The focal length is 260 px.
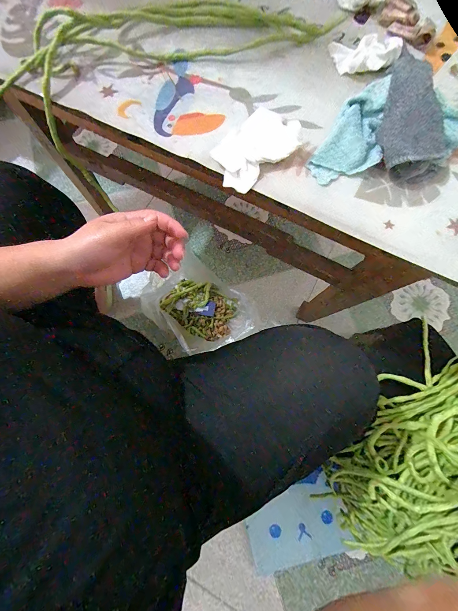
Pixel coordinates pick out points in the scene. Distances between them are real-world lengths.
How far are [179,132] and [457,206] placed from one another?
33.4 cm

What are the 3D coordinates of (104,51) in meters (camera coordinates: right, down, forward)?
(-0.173, -0.350, 0.326)

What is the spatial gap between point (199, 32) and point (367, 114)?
25.7 cm

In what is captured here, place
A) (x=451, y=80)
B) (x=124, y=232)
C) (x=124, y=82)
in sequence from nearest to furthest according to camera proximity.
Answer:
(x=124, y=232) → (x=124, y=82) → (x=451, y=80)

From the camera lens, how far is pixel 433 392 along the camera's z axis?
511 mm

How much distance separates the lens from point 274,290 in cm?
80.9

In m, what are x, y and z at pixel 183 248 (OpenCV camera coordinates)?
(-0.049, -0.060, 0.268)

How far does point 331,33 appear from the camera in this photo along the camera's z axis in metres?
0.341

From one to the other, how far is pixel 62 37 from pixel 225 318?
64.1 centimetres

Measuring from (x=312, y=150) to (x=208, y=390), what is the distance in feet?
1.155

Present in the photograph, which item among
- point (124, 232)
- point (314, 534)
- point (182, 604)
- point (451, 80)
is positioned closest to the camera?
point (124, 232)

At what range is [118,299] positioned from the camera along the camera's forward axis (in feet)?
2.392

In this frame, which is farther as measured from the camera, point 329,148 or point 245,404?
point 245,404

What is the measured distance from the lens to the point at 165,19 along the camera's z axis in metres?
0.328

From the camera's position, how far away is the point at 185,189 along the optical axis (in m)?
0.483

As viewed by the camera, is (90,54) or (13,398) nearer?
(13,398)

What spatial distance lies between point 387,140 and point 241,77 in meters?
0.203

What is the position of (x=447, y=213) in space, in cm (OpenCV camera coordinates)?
(24.2, -10.4, 30.4)

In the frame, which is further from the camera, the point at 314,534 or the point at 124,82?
the point at 314,534

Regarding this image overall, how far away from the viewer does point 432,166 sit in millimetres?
311

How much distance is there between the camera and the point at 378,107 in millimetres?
303

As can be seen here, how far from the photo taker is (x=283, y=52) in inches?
13.35

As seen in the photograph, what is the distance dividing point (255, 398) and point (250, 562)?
523mm
